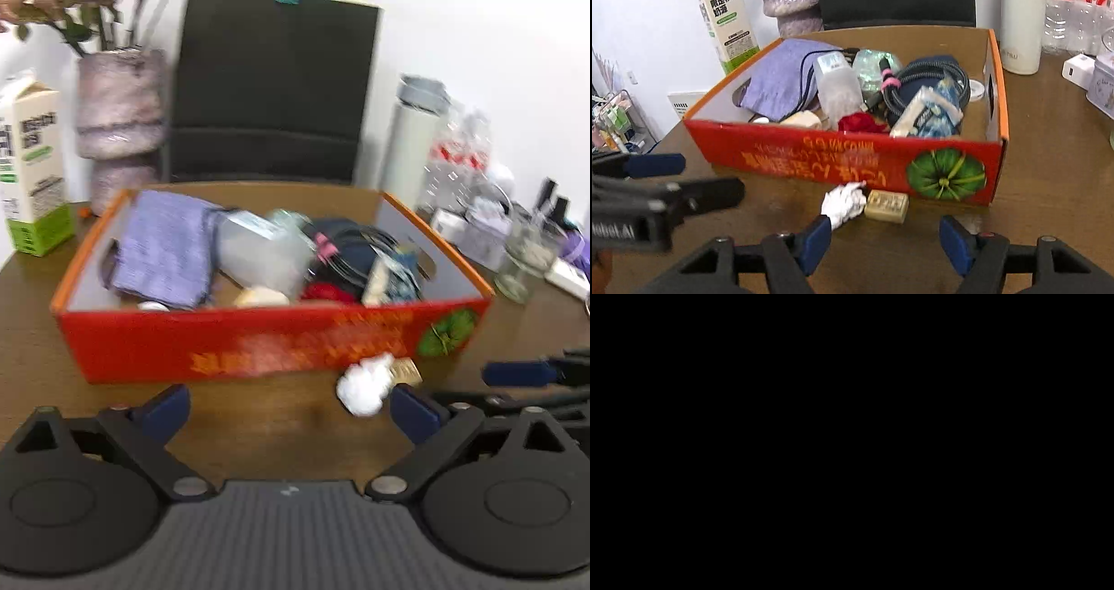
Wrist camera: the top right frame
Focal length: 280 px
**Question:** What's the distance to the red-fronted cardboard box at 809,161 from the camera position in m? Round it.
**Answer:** 0.23 meters

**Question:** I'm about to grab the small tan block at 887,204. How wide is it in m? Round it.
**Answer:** 0.03 meters

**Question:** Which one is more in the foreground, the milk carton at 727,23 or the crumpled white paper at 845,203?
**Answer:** the crumpled white paper

